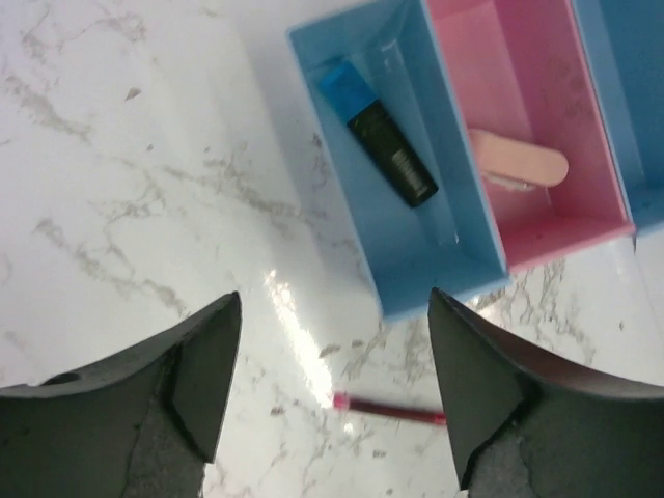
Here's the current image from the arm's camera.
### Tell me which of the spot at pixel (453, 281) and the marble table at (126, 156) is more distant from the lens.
the marble table at (126, 156)

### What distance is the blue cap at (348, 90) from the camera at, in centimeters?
27 cm

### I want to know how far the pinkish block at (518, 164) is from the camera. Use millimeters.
253 mm

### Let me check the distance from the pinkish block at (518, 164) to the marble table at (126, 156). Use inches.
10 in

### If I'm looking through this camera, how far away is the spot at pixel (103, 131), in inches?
11 in

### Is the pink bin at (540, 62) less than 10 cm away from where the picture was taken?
no

